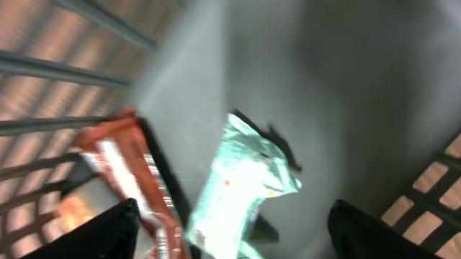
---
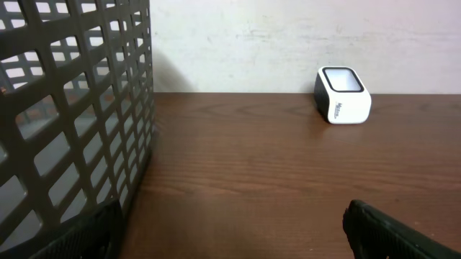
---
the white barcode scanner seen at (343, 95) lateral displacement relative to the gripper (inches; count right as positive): 8.6
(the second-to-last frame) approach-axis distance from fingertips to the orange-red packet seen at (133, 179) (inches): 3.0
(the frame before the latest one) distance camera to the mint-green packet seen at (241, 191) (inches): 6.5
